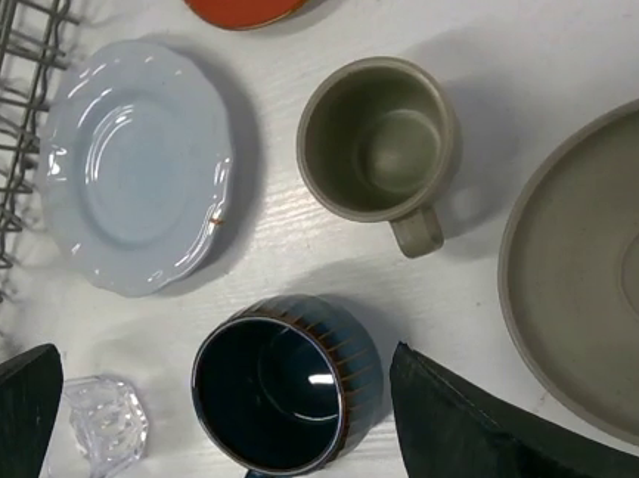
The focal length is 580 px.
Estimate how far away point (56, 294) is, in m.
0.409
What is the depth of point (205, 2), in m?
0.316
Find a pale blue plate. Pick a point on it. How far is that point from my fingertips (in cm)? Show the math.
Where the fingertips would meet: pixel (223, 360), depth ≈ 14.9 cm
Pale blue plate: pixel (135, 167), depth ≈ 35.5 cm
Forward = object depth - fingertip depth = 35.5 - 14.9 = 20.6 cm
Right of the fingertips ≈ -6.1 cm
Down from the fingertips ≈ -9.3 cm
Distance = sqrt(forward^2 + right^2 + down^2) = sqrt(20.6^2 + (-6.1)^2 + (-9.3)^2) = 23.4 cm
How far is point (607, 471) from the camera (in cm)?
7.2
